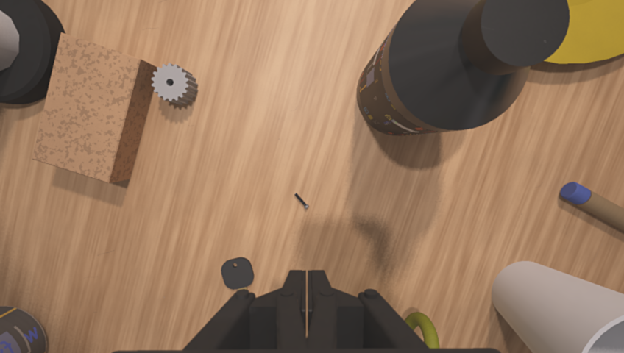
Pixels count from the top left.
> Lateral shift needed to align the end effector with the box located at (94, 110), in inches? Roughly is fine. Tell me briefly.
Looks like 6 inches left.
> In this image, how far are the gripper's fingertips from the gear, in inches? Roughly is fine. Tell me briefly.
7 inches from the fingertips.
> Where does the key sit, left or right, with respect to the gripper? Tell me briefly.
left
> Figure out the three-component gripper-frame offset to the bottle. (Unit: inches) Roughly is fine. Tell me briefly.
Approximately 2 inches right, 4 inches up and 0 inches forward.
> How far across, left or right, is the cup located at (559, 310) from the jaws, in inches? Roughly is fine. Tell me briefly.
Probably 6 inches right.
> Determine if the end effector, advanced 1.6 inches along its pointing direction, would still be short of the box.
yes
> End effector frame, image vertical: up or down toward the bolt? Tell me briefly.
Move the hand up.
